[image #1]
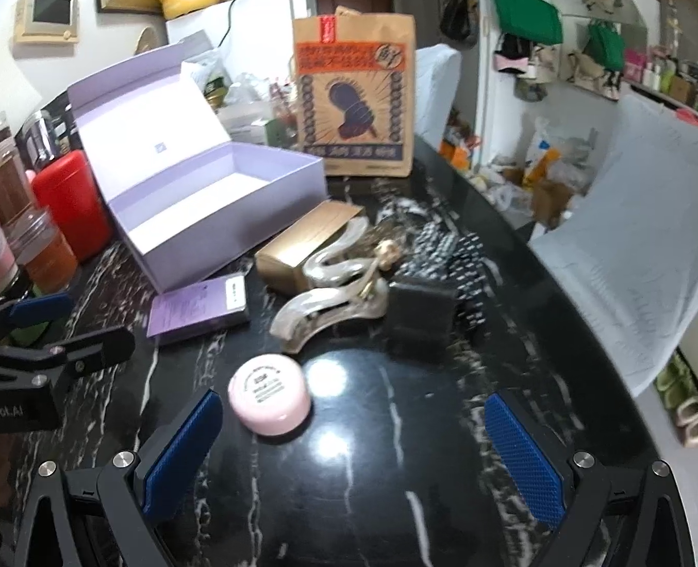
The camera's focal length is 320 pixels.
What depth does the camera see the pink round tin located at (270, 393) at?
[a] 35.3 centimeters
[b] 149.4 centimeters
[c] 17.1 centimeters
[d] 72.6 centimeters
c

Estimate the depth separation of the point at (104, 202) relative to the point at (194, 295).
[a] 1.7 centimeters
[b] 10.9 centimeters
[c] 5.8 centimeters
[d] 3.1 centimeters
b

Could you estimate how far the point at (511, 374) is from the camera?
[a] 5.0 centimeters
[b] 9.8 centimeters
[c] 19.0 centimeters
c

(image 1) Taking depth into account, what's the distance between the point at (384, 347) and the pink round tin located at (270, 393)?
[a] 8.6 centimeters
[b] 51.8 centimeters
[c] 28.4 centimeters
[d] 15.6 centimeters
a

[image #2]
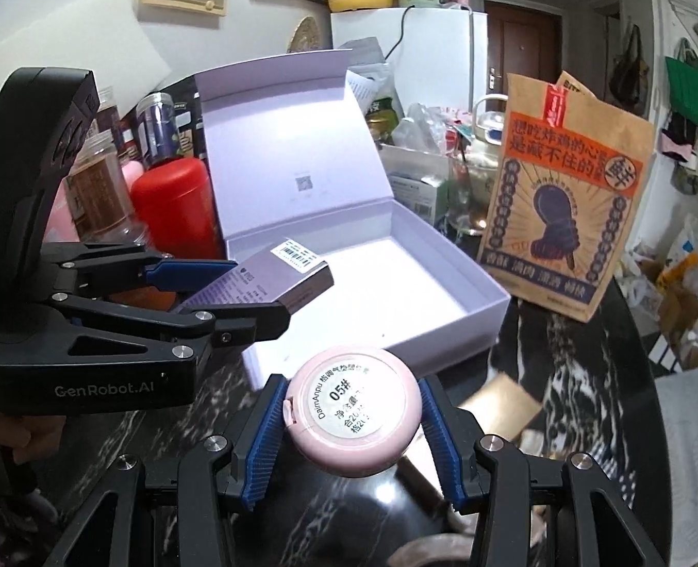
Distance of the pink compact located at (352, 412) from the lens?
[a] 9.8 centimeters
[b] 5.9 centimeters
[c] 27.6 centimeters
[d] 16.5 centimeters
a

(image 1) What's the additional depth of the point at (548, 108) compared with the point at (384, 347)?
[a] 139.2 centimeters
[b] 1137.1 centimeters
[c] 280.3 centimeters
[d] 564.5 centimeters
a

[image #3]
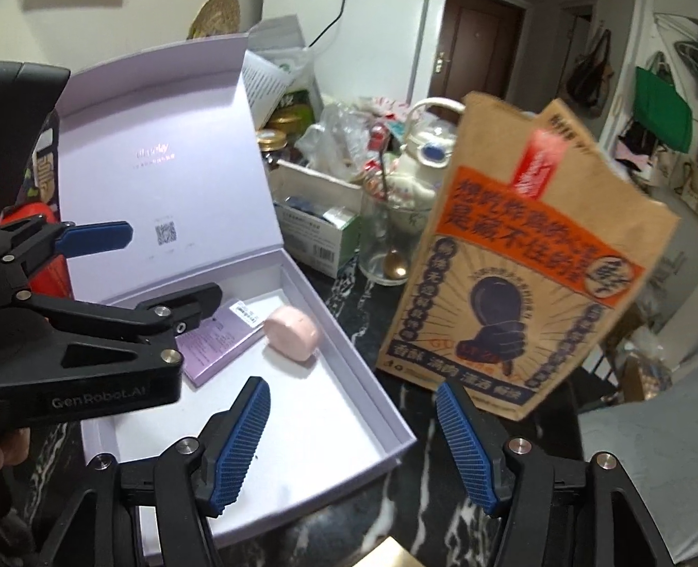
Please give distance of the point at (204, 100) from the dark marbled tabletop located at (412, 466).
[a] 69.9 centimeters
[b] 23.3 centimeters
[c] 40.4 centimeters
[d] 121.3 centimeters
c

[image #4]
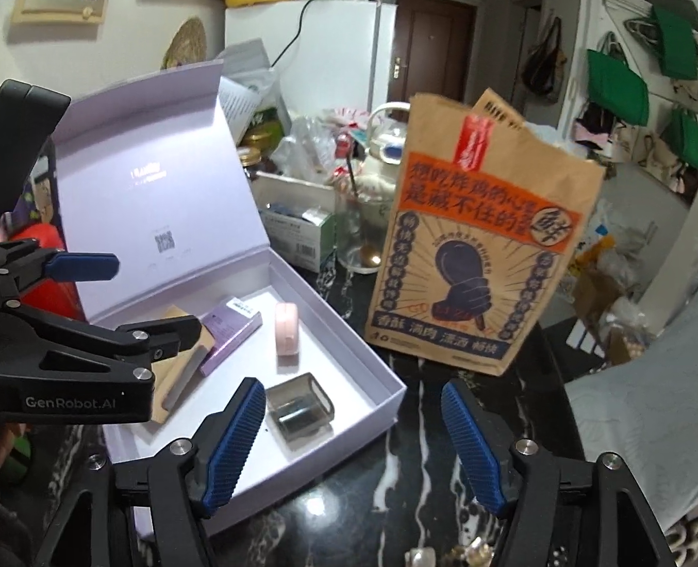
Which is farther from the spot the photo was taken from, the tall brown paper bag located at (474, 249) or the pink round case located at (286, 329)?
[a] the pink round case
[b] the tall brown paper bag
a

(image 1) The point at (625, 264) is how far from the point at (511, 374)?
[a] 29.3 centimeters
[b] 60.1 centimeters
b

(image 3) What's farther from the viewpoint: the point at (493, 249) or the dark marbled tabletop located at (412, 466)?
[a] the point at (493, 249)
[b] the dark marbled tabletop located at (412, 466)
b

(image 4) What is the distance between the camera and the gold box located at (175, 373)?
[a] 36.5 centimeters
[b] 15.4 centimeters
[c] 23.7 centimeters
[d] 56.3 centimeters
c

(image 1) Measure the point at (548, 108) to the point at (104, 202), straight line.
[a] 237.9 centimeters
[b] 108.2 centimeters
a

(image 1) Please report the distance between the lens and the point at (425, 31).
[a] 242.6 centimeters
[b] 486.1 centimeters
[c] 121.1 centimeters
a

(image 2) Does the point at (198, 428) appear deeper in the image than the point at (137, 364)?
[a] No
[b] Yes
b

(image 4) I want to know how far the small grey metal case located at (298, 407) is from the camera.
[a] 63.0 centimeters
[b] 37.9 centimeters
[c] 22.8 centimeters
c

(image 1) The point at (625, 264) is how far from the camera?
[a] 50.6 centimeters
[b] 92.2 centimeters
a

